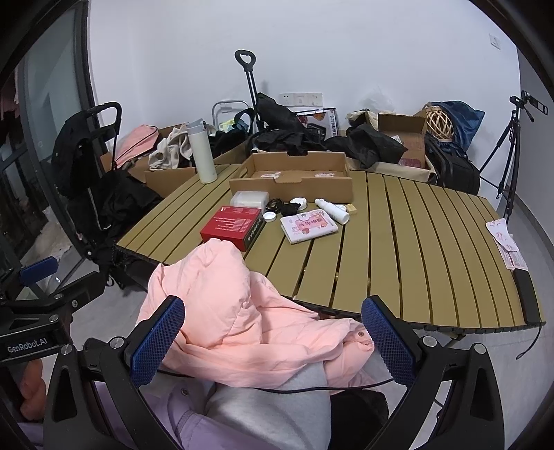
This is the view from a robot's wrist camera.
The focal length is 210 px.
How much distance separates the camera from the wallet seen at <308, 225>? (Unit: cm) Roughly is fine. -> 43 cm.
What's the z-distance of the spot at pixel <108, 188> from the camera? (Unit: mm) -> 784 mm.
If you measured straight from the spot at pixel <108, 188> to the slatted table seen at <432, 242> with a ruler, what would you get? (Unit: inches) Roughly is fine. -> 49 in.
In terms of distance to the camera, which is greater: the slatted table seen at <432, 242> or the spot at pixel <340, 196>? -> The spot at pixel <340, 196>.
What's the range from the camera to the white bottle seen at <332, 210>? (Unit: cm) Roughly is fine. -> 45 cm.
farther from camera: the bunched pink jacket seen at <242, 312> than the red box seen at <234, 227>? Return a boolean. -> False
